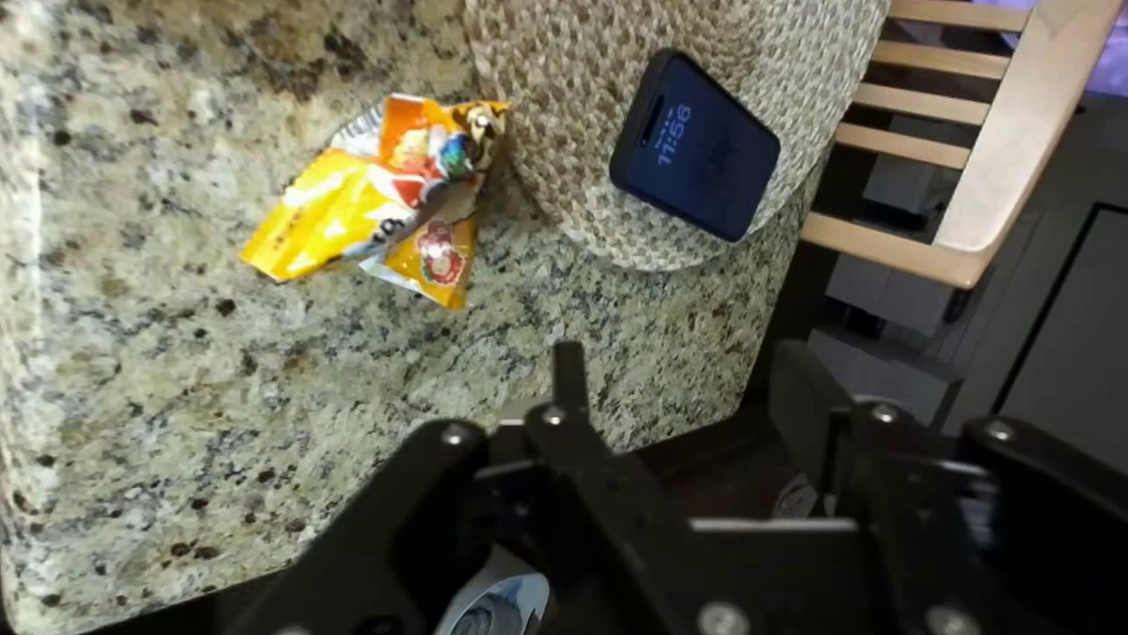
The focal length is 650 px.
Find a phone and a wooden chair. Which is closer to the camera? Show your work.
Phone: pixel (696, 150), depth: about 35.6 cm
Wooden chair: pixel (1013, 150), depth: about 61.6 cm
Depths: 35.6 < 61.6
Closer: phone
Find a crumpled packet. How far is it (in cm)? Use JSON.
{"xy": [348, 212], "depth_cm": 20.1}
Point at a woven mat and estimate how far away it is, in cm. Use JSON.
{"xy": [564, 115], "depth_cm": 29.8}
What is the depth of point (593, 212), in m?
0.335
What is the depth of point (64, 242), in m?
0.190
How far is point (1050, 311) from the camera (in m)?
2.875
